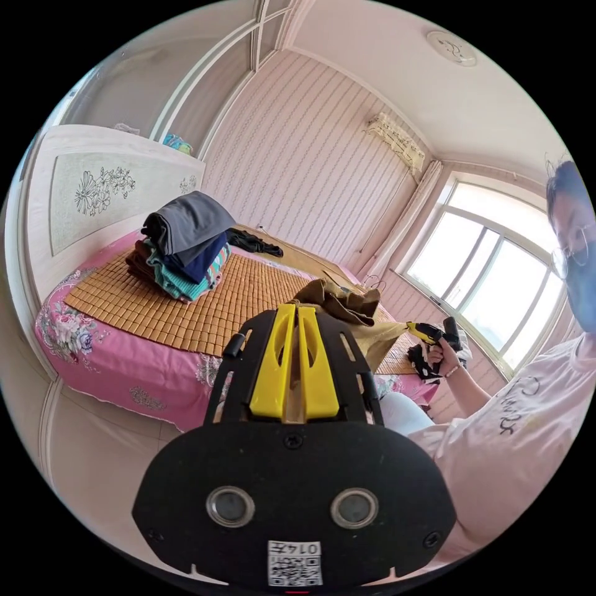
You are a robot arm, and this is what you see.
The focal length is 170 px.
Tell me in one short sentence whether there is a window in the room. Yes, there is a window in the room.
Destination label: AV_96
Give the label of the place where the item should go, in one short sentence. The item should go to AV_96.
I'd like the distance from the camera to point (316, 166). about 5.5 ft
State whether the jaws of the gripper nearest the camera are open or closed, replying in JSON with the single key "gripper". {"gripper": "closed"}
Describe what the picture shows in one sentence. A fisheye view of a bedroom shows a black gripper with yellow jaws in front of a bed with a pile of folded clothes, while a person beside it holds another gripping tool near a brown garment.
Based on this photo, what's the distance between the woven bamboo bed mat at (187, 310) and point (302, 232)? about 6.6 ft
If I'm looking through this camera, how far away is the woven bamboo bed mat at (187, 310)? about 1.5 ft
